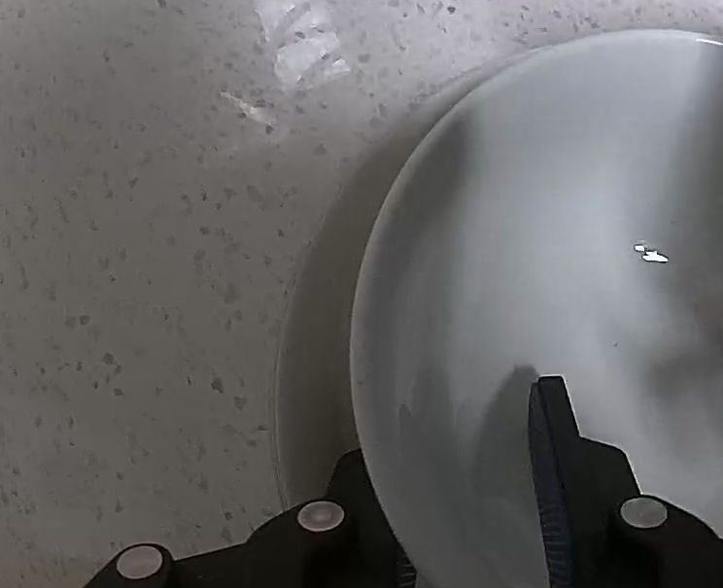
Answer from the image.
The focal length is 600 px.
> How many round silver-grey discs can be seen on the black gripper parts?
There are three round silver-grey discs on the gripper.
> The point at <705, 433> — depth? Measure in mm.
approximately 144 mm
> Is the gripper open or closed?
The gripper is open, with a gap between its two fingers.
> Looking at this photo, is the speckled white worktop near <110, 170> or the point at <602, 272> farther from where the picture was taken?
the speckled white worktop near <110, 170>
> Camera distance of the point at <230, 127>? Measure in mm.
approximately 183 mm
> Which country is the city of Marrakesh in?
Marrakesh is in Morocco.
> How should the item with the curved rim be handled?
Grip it gently but firmly by the rim and keep it level, since its smooth, glossy surface could slip or chip.
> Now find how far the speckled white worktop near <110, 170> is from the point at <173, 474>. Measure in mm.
approximately 97 mm
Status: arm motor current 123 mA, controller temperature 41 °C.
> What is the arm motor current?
123 mA
